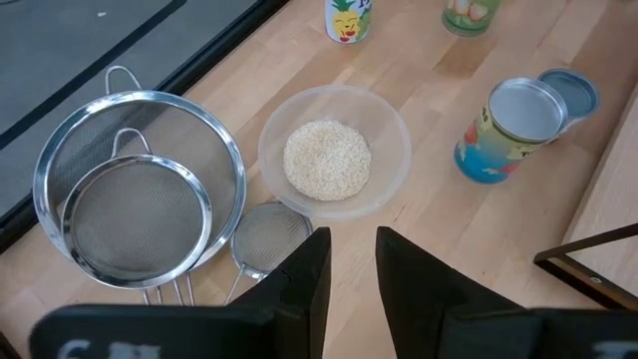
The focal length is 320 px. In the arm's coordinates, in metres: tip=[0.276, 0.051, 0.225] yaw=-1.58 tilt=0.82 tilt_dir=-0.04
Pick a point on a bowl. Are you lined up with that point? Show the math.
Bowl: at (346, 104)
Going straight down, the gripper lands at: (326, 308)
Error right in the picture ≈ 0.022 m
Error up in the picture ≈ 0.217 m
Picture right, in the arm's axes = (cos(yaw), sin(yaw)) = (cos(-1.58), sin(-1.58)) = (-0.009, -1.000)
Picture up, in the arm's axes = (-sin(yaw), cos(yaw)) = (1.000, -0.009)
Move = error right × picture right + error up × picture up = 0.022 × (-0.009, -1.000) + 0.217 × (1.000, -0.009) = (0.217, -0.024) m
New position = tip + move = (0.276, 0.051) + (0.217, -0.024) = (0.493, 0.027) m
Length of the move = √(0.217² + (-0.024)²) = 0.218 m
Lined up (within 0.02 m)? 0.218 ≥ 0.02, so no
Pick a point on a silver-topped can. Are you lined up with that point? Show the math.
Silver-topped can: at (519, 121)
Going straight down, the gripper lands at: (326, 308)
Error right in the picture ≈ 0.169 m
Error up in the picture ≈ 0.146 m
Picture right, in the arm's axes = (cos(yaw), sin(yaw)) = (cos(-1.58), sin(-1.58)) = (-0.009, -1.000)
Picture up, in the arm's axes = (-sin(yaw), cos(yaw)) = (1.000, -0.009)
Move = error right × picture right + error up × picture up = 0.169 × (-0.009, -1.000) + 0.146 × (1.000, -0.009) = (0.144, -0.170) m
New position = tip + move = (0.276, 0.051) + (0.144, -0.170) = (0.420, -0.119) m
Length of the move = √(0.144² + (-0.170)²) = 0.223 m
Lined up (within 0.02 m)? 0.223 ≥ 0.02, so no
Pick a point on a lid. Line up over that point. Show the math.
Lid: at (572, 85)
Going straight down, the gripper lands at: (326, 308)
Error right in the picture ≈ 0.267 m
Error up in the picture ≈ 0.220 m
Picture right, in the arm's axes = (cos(yaw), sin(yaw)) = (cos(-1.58), sin(-1.58)) = (-0.009, -1.000)
Picture up, in the arm's axes = (-sin(yaw), cos(yaw)) = (1.000, -0.009)
Move = error right × picture right + error up × picture up = 0.267 × (-0.009, -1.000) + 0.220 × (1.000, -0.009) = (0.218, -0.269) m
New position = tip + move = (0.276, 0.051) + (0.218, -0.269) = (0.494, -0.218) m
Length of the move = √(0.218² + (-0.269)²) = 0.346 m
Lined up before the move (within 0.02 m)? 0.346 ≥ 0.02, so no
